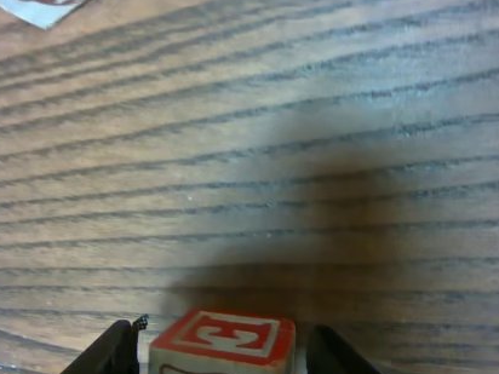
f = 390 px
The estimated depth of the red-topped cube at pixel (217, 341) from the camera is 0.087 m.
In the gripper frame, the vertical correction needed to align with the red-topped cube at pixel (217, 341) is 0.006 m up.
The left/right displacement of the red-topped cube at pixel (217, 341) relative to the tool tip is 0.003 m to the left.
